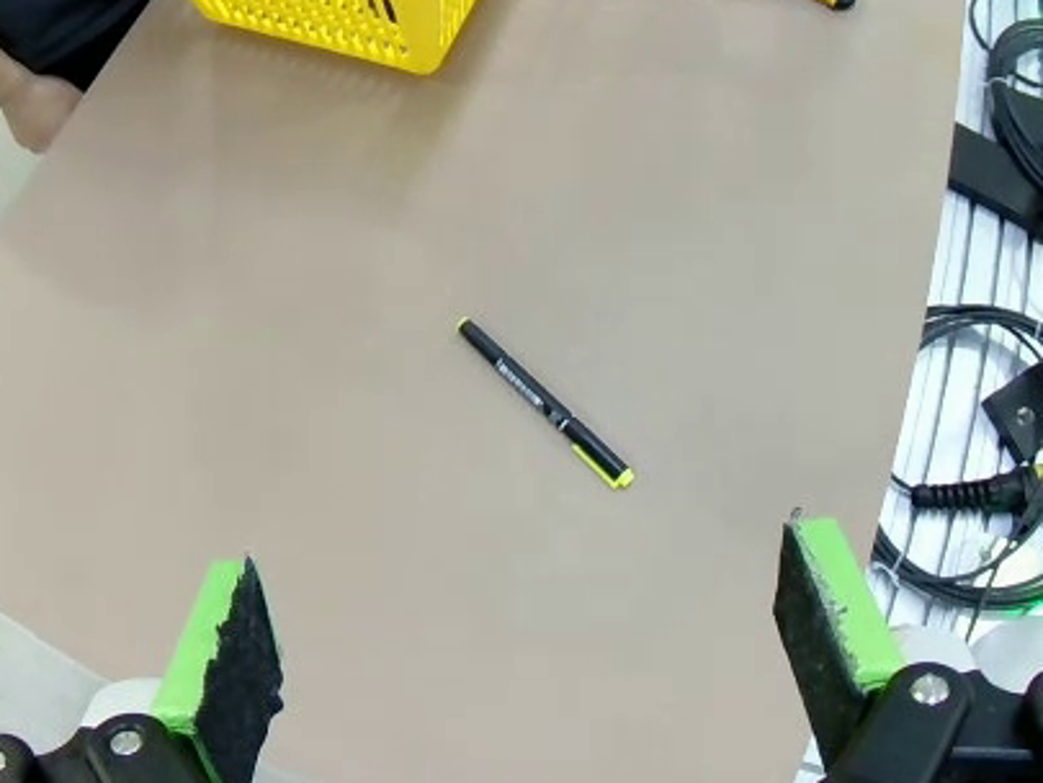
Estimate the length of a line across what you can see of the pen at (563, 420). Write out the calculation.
Real size ≈ 13.2 cm
Edges: (464, 321), (628, 485)
Apparent size = √((628 − 464)² + (485 − 321)²) = 232 px
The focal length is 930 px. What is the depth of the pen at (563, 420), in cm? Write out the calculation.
Depth = focal length × real size / apparent size = 930 × 13.2 / 232 = 52.9 cm
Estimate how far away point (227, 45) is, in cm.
65.1
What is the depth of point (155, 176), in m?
0.608
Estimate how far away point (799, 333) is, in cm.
52.5
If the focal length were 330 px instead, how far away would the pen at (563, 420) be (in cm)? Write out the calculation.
Depth = focal length × real size / apparent size = 330 × 13.2 / 232 = 18.8 cm
